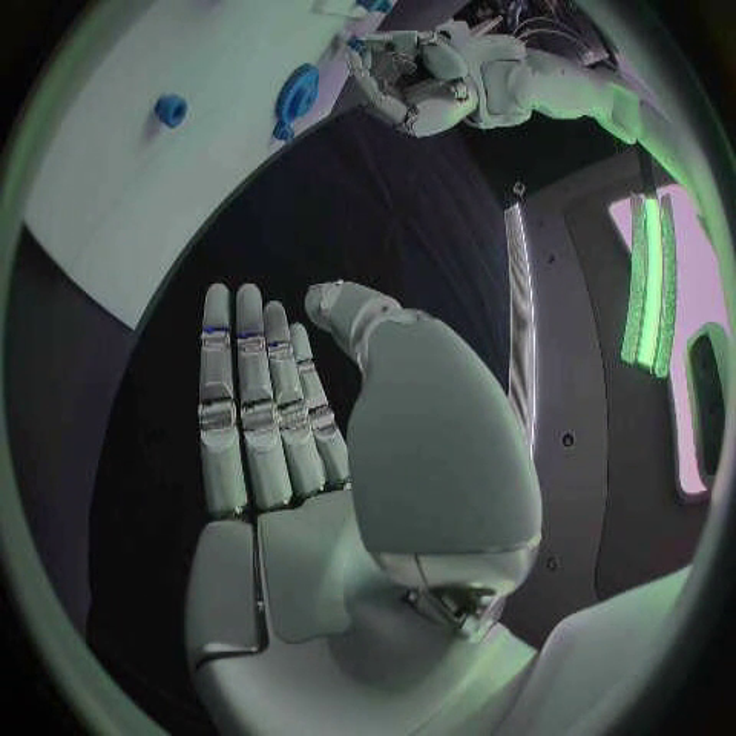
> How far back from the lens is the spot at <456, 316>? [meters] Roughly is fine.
I'd say 1.05 m.
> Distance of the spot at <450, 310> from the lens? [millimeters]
1009 mm or so.
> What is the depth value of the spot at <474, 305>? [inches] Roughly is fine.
47 in, roughly.
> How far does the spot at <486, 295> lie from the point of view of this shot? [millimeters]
1346 mm from the camera.
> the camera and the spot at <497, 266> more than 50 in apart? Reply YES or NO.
YES
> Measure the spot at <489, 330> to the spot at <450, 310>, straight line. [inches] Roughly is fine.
Best guess: 23 in.
